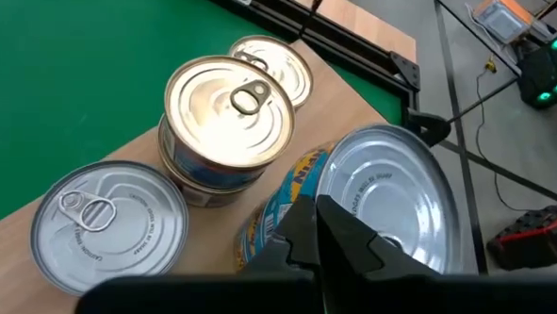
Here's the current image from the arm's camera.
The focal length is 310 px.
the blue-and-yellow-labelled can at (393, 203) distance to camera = 12.4 centimetres.
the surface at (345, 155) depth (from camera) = 11.8 centimetres.
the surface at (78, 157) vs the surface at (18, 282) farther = The surface at (78, 157).
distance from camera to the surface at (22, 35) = 30.6 centimetres.
